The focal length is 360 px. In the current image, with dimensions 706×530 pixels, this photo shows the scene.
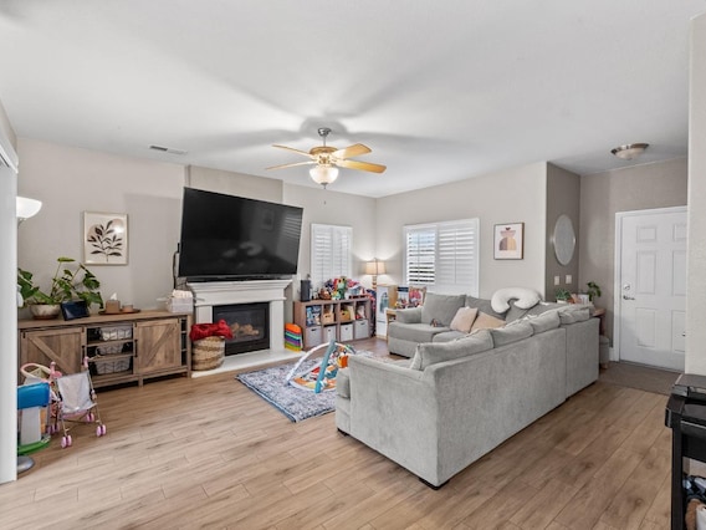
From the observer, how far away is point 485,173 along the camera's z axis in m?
5.33

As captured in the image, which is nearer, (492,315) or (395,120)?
(395,120)

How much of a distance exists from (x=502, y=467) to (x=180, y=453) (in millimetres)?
2331

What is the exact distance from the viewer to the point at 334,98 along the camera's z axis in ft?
9.38

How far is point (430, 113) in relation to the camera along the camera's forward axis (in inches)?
124

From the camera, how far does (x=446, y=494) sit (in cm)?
222

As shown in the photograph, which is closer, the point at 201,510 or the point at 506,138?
the point at 201,510

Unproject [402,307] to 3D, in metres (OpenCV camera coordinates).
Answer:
(0.86, 0.75, 6.36)

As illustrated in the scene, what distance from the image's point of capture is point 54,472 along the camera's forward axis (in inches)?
95.8

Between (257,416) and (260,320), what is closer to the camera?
(257,416)

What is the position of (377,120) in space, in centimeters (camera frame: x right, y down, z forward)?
(22, -132, 329)

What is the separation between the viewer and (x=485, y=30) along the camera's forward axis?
2.04 m

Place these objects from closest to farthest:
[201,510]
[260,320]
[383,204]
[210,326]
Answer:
[201,510], [210,326], [260,320], [383,204]

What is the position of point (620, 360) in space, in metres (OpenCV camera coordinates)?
(3.72, 1.32, 5.08)

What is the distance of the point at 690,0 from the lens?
180 cm

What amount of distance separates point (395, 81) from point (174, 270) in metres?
3.77

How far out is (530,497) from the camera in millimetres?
2198

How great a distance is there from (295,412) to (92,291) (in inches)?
109

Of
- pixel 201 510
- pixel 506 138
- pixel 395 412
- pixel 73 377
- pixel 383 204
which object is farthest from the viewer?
pixel 383 204

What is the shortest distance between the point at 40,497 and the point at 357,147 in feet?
10.7

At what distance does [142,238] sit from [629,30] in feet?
16.6

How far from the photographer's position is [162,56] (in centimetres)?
228

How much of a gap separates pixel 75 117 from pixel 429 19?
3.21 meters
